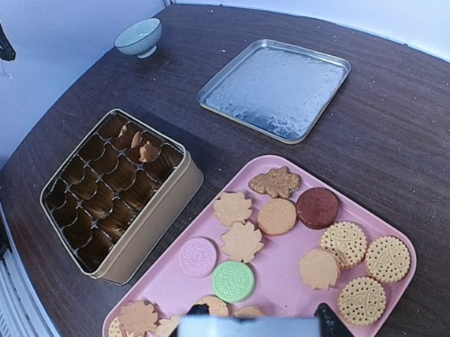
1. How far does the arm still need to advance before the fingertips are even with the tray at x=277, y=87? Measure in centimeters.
34.2 centimeters
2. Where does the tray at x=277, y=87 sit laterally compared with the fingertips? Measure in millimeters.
right 29 millimeters
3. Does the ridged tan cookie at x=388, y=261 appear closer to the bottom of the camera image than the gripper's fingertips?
no
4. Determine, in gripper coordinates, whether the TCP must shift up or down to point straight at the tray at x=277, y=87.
up
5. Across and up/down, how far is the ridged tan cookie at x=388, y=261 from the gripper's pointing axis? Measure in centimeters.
right 12.6 centimeters; down 8.3 centimeters
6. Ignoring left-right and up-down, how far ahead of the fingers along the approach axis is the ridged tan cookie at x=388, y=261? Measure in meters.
0.113 meters
